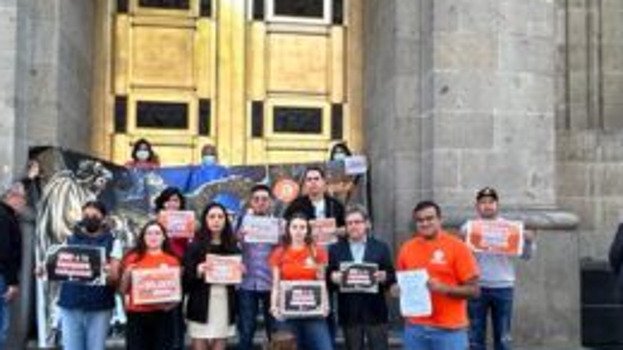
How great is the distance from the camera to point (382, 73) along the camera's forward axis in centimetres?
1076

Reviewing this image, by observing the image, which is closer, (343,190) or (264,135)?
(343,190)

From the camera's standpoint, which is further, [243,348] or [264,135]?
[264,135]

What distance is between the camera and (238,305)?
7.64 meters

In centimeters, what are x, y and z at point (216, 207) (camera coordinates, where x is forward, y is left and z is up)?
(716, 96, -34)

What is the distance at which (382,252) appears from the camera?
7014 mm

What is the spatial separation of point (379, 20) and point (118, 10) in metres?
4.25

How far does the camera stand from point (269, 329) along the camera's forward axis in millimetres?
7615

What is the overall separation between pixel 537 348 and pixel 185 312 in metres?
4.77

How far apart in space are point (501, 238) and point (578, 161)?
4.00 m

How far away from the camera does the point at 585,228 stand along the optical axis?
1106cm

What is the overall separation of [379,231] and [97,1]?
19.2 feet

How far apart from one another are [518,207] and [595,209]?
7.04 ft

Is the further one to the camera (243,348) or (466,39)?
(466,39)

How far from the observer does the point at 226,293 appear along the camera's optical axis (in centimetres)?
702

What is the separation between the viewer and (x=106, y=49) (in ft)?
37.8

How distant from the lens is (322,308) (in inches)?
259

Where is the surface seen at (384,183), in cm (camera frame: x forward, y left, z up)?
(1048, -107, -14)

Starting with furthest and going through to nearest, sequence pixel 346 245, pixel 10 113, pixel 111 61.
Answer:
pixel 111 61
pixel 10 113
pixel 346 245

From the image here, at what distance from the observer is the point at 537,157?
978cm

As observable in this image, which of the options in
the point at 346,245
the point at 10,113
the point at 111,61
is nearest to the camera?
the point at 346,245

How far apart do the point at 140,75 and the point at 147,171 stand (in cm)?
263

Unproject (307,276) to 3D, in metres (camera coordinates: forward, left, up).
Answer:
(6.75, 0.04, -0.98)
